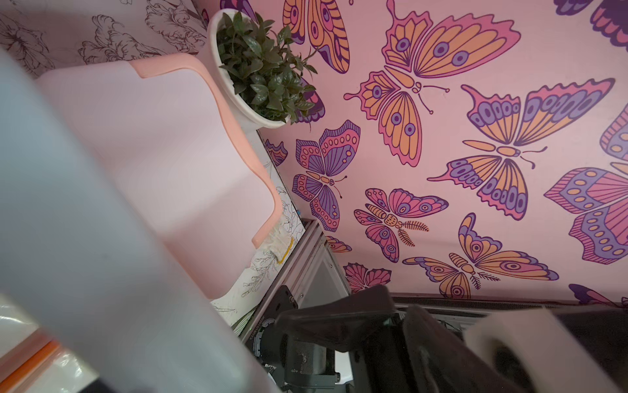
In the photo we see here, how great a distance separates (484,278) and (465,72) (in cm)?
42.3

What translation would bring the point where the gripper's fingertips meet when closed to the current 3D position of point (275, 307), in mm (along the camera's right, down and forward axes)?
(-56, 169, 353)

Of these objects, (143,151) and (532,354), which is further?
(143,151)

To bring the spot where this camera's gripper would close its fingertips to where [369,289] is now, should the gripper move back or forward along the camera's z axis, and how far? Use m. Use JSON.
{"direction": "forward", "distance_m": 0.065}

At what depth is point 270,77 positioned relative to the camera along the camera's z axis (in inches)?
11.41

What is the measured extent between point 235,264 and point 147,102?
16.0 cm

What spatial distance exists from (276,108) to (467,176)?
378mm

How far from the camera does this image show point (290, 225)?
551 millimetres

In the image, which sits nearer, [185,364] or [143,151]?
[185,364]

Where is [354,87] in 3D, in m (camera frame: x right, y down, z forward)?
(0.099, -0.193, 0.429)

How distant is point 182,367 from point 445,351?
8.7 centimetres

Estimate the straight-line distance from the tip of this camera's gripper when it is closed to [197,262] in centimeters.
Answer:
14.1

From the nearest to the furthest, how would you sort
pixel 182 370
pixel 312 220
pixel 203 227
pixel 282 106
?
pixel 182 370 → pixel 203 227 → pixel 282 106 → pixel 312 220

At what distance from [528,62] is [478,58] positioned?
62 mm

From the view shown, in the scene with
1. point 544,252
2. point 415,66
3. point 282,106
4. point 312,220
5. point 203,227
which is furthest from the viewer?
point 312,220

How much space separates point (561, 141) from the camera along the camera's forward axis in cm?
34.1

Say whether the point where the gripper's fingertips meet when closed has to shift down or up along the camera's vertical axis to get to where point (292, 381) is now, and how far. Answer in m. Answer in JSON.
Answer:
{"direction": "down", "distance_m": 0.204}

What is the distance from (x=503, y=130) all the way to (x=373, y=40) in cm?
25.9

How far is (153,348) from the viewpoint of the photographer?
0.072 metres

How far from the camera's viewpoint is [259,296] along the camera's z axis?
1.434ft

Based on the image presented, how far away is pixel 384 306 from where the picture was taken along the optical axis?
14.9 cm

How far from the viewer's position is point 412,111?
1.332 ft

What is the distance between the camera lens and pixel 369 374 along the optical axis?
0.525 feet

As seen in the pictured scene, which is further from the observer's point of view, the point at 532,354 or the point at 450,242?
the point at 450,242

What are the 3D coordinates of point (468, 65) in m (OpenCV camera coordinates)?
(0.260, -0.186, 0.344)

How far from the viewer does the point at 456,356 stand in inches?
2.56

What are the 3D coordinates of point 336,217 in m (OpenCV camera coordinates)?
(0.090, 0.064, 0.603)
